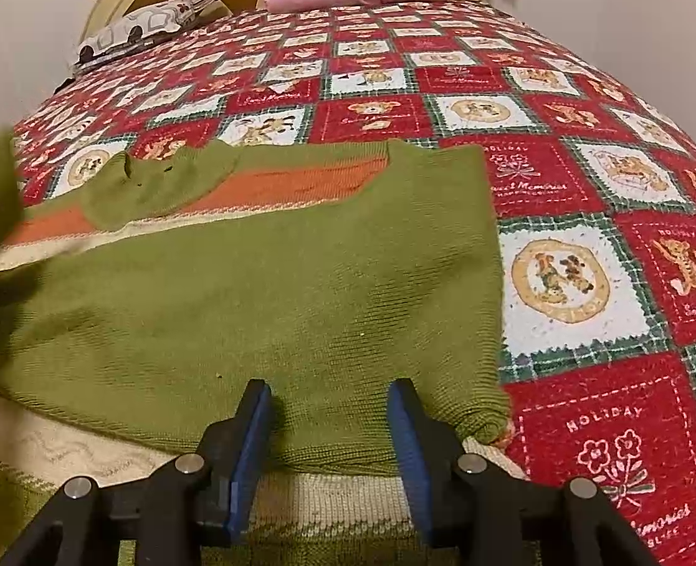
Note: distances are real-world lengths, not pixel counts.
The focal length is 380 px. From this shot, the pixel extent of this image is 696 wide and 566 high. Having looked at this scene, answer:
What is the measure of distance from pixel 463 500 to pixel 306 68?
44.3 centimetres

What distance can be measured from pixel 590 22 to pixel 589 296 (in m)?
1.63

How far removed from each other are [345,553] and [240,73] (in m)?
0.51

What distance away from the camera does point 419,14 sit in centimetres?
64.5

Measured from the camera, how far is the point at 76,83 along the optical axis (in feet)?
2.97

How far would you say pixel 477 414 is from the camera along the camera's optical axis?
0.10 m

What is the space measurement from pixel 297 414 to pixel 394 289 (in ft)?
0.19

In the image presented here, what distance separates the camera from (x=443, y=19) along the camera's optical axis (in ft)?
1.98

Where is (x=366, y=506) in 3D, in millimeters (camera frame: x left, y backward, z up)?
(-6, -96, -64)

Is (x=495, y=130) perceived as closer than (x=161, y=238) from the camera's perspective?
No

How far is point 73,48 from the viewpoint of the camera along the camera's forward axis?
1134mm

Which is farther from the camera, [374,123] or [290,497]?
[374,123]

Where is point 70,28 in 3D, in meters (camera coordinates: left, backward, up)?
(1.209, -1.065, 1.139)

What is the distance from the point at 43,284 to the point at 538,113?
373mm

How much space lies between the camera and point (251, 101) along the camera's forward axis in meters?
0.33

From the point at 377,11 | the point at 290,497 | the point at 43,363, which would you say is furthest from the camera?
the point at 377,11

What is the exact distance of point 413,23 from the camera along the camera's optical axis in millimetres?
566

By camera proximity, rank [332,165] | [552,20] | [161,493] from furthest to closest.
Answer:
[552,20]
[332,165]
[161,493]

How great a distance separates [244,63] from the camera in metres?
0.46

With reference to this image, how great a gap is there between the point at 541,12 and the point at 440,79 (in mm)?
1275

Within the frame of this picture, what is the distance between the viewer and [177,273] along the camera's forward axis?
0.17m

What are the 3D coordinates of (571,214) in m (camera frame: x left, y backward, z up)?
(-0.118, -0.174, 0.036)
